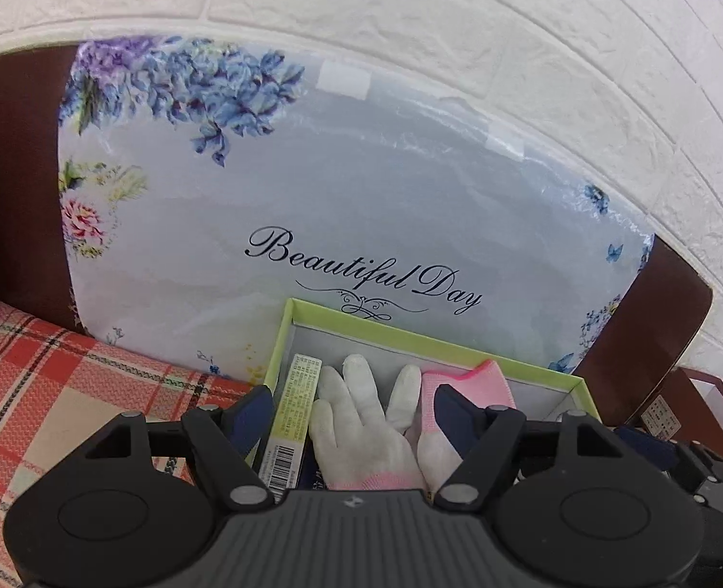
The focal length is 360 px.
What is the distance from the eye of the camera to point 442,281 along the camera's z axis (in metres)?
0.250

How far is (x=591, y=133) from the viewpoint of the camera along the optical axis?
21.3 centimetres

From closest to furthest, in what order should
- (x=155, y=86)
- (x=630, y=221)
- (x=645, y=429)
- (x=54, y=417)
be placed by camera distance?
(x=155, y=86), (x=54, y=417), (x=630, y=221), (x=645, y=429)

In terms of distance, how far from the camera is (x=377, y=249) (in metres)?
0.234

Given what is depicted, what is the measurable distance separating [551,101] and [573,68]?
0.035m

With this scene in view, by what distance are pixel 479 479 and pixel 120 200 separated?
0.824 ft

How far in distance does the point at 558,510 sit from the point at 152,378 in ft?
0.967

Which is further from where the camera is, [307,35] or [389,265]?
[389,265]

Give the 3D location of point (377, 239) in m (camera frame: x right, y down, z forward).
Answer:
(0.010, -0.035, 0.230)

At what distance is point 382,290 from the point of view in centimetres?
25.3

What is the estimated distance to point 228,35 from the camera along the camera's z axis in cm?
16.8

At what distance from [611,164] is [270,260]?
0.279m

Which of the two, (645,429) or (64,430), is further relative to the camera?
(645,429)

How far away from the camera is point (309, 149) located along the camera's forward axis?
0.196m

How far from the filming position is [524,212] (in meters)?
0.224

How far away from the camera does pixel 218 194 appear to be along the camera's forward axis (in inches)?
8.05

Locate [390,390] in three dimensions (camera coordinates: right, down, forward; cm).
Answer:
(2.4, 8.0, 28.8)

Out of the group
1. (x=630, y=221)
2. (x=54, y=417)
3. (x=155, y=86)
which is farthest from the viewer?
(x=630, y=221)

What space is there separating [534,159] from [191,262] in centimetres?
24.4

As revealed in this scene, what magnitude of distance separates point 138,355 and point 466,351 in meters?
0.280

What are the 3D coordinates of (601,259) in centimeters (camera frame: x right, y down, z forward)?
(20.0, -3.0, 24.7)

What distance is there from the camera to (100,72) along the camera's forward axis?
14.9cm

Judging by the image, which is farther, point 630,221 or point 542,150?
point 630,221
